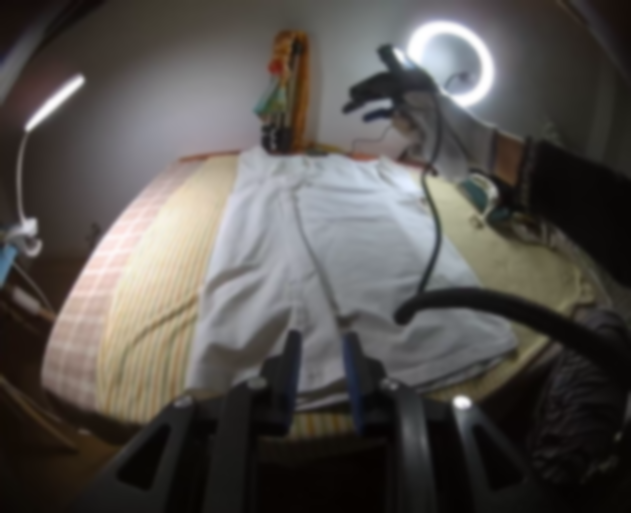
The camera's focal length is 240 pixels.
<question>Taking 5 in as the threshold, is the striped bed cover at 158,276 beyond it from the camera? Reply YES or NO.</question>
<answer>YES</answer>
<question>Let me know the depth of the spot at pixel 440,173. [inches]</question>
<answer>9.9 in</answer>
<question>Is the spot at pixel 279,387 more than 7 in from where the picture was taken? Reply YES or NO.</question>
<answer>NO</answer>
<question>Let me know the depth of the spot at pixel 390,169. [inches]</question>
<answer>19.2 in</answer>
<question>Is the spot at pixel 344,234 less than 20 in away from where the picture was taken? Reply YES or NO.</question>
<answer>YES</answer>
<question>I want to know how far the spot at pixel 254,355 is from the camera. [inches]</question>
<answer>6.8 in</answer>
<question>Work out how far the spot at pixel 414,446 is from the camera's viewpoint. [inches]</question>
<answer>1.8 in</answer>
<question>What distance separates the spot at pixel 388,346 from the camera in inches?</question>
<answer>7.7 in</answer>
